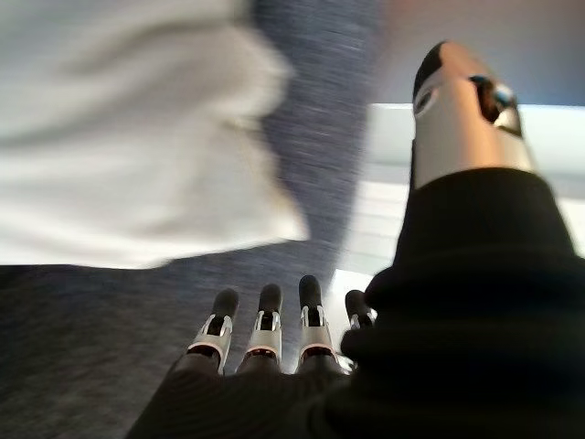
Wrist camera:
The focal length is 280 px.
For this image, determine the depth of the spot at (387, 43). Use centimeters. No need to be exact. It's about 32 cm away.
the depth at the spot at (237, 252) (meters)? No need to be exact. Roughly 0.29 m.
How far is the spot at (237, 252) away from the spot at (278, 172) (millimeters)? Close to 92 mm.
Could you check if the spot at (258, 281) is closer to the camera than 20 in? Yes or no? yes
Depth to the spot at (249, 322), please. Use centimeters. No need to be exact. I'd say 28 cm.
